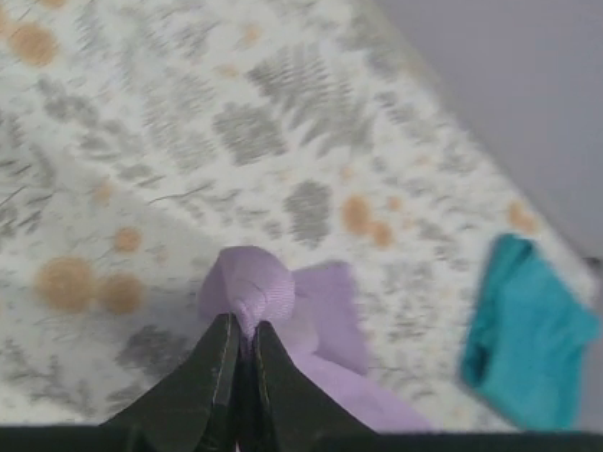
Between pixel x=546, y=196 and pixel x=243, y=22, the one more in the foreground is pixel x=243, y=22.
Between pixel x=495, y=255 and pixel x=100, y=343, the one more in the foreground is pixel x=100, y=343.
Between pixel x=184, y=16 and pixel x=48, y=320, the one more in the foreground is pixel x=48, y=320.
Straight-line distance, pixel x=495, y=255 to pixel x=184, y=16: 459mm.
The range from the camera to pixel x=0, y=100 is 346mm.
